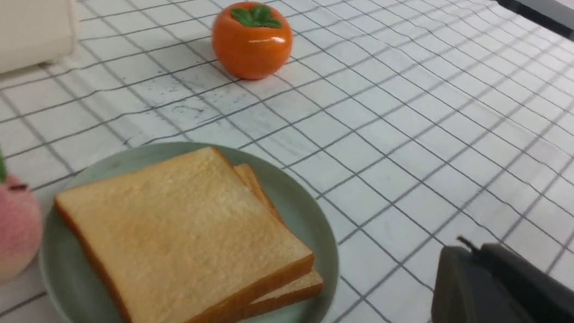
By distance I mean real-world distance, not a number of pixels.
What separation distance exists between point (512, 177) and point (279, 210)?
0.285 m

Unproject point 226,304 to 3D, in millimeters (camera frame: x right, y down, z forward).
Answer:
(-33, 77, 266)

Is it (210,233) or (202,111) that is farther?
(202,111)

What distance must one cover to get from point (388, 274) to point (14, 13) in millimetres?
355

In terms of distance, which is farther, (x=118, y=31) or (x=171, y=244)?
(x=118, y=31)

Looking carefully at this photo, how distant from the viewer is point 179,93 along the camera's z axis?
492 mm

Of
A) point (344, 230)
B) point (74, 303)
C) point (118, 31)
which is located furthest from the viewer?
point (118, 31)

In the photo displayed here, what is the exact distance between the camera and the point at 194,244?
0.285 metres

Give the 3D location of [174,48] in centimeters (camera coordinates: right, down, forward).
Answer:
(-12.9, -12.9, 55.8)

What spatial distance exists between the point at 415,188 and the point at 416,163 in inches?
1.62

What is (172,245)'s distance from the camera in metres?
0.281

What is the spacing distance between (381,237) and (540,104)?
400 millimetres

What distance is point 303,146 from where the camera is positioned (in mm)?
475

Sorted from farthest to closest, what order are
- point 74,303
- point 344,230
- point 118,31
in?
point 118,31
point 344,230
point 74,303

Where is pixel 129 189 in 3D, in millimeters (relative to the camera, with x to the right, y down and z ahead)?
(-97, 17, 303)

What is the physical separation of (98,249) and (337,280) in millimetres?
150

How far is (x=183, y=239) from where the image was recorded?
0.285 m

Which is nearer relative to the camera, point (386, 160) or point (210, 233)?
point (210, 233)

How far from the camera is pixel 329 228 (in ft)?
1.180

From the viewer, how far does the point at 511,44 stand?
82.5 cm

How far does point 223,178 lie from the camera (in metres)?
0.334

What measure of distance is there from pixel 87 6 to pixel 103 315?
43.4 centimetres

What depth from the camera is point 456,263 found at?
10.5 centimetres
